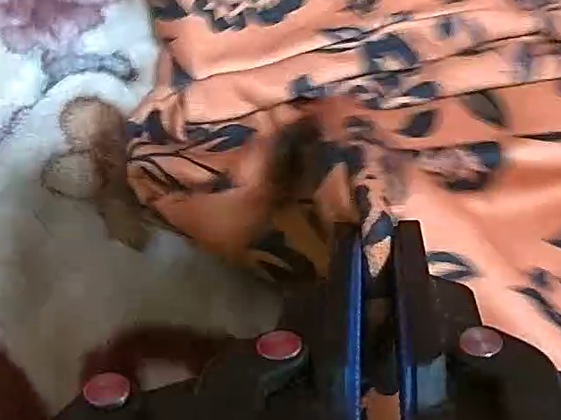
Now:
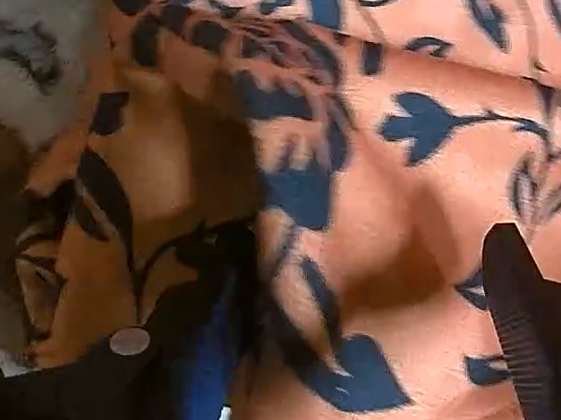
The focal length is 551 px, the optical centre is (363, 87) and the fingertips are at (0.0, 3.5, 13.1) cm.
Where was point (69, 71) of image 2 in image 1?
[142, 70]
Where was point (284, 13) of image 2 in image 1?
[264, 1]
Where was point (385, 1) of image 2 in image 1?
out of view
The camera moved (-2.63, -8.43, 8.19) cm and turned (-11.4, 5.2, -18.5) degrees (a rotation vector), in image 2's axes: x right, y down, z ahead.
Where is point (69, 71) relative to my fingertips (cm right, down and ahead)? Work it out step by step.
Same point in image 1: (142, 70)
Lens distortion: significant, but it mostly cancels in the depth
Without the rotation = (142, 70) rotated by (11.4, -5.2, 18.5) degrees = (109, -128)
Disparity in y = -128 − 71 = -199 px
Pixels from centre = -128 − 87 = -215 px
Depth = (focal length × move down − pixels from centre × move ahead) ÷ disparity = (551 × (-8.43) − (-215) × 8.19) ÷ (-199) = (-4644.93 − (-1760.85)) ÷ (-199) = -2884.08 ÷ (-199) = 14.5 cm
Right of the camera ≈ -8.6 cm
Down from the camera ≈ -0.5 cm
From the fingertips = (right, down, depth) − fingertips = (-8.6, -0.5, 14.5) − (0.0, 3.5, 13.1) = (-8.6, -4.0, 1.4) cm
If I closed now, would that point be between the fingertips? no
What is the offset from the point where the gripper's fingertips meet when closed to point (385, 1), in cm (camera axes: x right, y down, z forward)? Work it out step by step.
Same point in image 1: out of view, so can't triangulate
Depth by eye ≈ 16.0 cm
Right of the camera = (x − centre x) × depth ÷ focal length = (385 − 363) × 16.0 ÷ 551 = 0.6 cm
Down from the camera = (y − centre y) × depth ÷ focal length = (1 − 87) × 16.0 ÷ 551 = -2.5 cm
From the fingertips = (right, down, depth) − fingertips = (0.6, -2.5, 16.0) − (0.0, 3.5, 13.1) = (0.6, -6.0, 2.9) cm
If I closed now, would that point be between the fingertips? no
